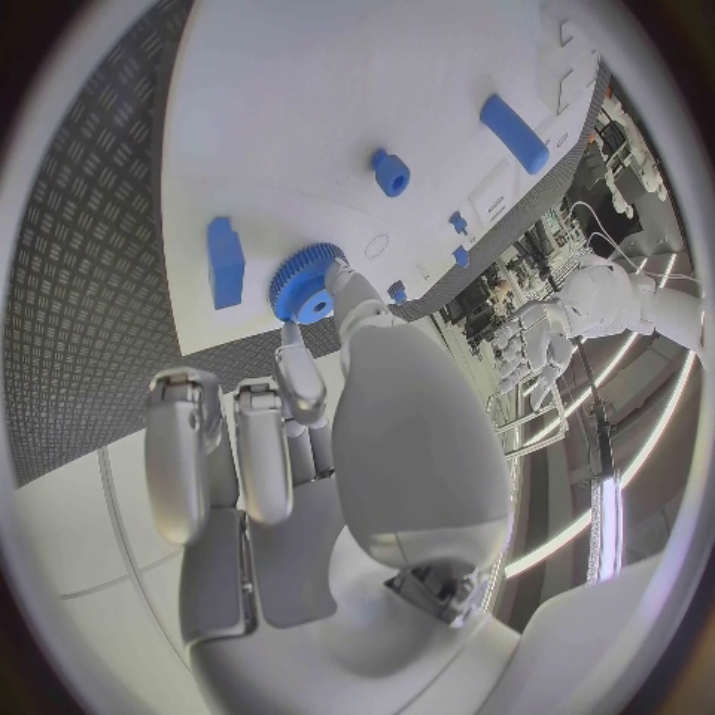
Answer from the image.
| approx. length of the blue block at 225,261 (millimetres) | 34 |
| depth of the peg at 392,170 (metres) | 0.069 |
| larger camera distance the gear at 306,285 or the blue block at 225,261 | gear |
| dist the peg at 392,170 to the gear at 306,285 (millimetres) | 78 |
